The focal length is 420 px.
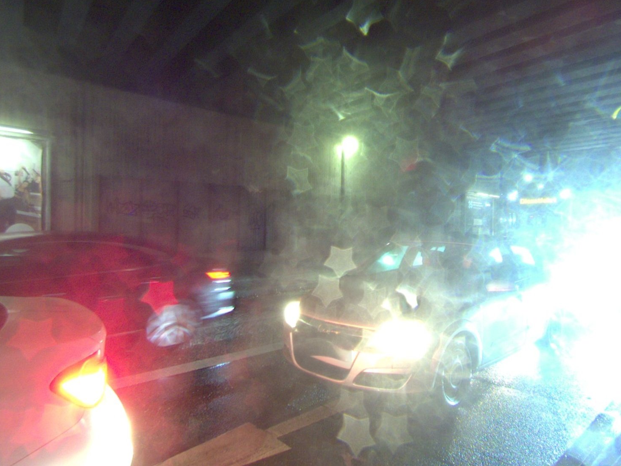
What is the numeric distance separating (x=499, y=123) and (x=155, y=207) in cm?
1289

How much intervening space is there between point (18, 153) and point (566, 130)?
18.6 metres

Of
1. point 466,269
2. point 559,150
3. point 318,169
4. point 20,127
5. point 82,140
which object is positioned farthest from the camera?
point 559,150

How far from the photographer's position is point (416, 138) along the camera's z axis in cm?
1871

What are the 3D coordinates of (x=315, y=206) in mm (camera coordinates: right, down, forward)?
(182, -954, 15692)

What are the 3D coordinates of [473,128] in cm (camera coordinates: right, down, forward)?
(653, -405, 1717)

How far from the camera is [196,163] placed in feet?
39.9

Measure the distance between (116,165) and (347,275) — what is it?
807 cm

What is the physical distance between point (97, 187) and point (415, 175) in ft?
48.1

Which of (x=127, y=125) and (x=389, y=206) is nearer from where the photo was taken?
(x=127, y=125)

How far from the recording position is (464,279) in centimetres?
422

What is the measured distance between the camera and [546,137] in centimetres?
1837

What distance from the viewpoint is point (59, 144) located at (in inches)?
379

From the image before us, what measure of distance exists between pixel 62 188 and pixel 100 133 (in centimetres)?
162

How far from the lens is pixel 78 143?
997 cm

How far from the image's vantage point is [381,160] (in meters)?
18.5

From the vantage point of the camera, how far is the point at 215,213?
12643 millimetres

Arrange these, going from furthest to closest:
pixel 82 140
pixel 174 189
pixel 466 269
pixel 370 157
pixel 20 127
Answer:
pixel 370 157 > pixel 174 189 > pixel 82 140 > pixel 20 127 > pixel 466 269

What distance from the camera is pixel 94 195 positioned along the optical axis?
33.5 ft

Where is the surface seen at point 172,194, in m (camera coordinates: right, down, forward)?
(-3.89, -1.04, 11.65)

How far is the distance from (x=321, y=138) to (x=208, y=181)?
5130 mm

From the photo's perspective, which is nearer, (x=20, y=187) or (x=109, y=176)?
(x=20, y=187)

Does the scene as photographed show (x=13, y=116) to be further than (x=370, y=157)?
No
